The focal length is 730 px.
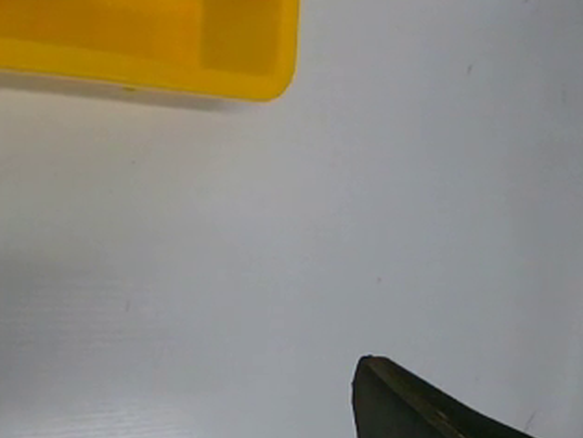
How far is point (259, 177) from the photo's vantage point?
16.36 inches

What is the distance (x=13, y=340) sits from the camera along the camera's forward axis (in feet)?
1.071

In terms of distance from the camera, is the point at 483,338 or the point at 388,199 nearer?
the point at 388,199

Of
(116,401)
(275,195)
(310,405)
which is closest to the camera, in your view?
(116,401)

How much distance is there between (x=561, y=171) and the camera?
0.615 m

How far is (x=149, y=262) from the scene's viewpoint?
0.372 m

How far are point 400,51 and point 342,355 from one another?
0.641ft

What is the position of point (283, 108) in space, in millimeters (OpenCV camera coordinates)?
(-6, -62, 424)

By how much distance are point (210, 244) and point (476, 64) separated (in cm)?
24.7

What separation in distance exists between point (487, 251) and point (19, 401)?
36.1 centimetres

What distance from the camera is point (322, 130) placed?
0.444 meters

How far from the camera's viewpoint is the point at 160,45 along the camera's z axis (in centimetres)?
36.6

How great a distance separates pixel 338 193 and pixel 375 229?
41 millimetres

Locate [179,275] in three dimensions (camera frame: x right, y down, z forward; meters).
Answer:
(-0.060, 0.030, 0.385)

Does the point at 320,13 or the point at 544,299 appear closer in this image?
the point at 320,13

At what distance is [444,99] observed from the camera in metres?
0.513

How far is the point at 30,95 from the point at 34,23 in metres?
0.032

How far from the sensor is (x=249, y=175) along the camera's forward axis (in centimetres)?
41.1

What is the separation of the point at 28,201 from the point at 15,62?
8.5 centimetres

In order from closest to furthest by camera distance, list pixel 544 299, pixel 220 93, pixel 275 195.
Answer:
pixel 220 93, pixel 275 195, pixel 544 299

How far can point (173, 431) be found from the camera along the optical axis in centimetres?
39.1

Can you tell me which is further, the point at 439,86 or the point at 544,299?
the point at 544,299

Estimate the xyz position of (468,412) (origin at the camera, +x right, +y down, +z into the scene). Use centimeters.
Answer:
(2.6, 2.9, 11.0)
